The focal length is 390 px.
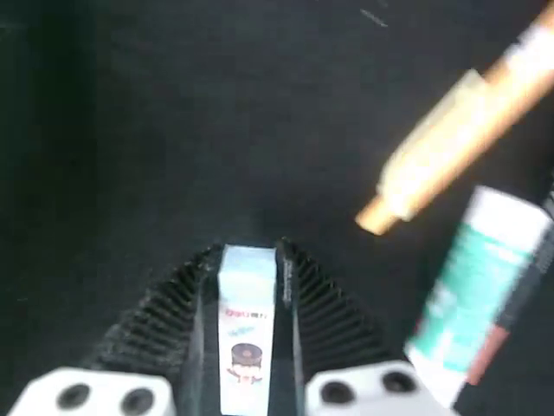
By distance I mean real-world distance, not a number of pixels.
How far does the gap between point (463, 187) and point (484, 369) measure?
7.7 centimetres

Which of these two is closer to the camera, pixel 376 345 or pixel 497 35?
pixel 376 345

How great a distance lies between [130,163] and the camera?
0.135 metres

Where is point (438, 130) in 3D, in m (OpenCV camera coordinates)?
(0.054, -0.024, 0.127)

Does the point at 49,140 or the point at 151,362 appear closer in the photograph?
the point at 151,362

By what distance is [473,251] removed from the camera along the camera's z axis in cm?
13.0

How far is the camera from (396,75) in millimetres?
127

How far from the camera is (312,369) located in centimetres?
8.4

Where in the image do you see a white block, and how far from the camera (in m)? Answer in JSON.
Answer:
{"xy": [248, 329], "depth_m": 0.126}

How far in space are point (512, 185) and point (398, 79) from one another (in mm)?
55

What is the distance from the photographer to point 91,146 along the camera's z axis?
0.437 ft

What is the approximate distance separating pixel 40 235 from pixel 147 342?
0.079m

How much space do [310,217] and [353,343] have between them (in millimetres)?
58

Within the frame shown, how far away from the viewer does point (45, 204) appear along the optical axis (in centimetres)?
13.9

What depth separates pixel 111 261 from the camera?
0.475ft

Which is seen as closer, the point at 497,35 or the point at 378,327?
the point at 378,327

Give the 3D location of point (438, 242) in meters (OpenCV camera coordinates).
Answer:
(0.061, 0.014, 0.143)

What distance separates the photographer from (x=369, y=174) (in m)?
0.136
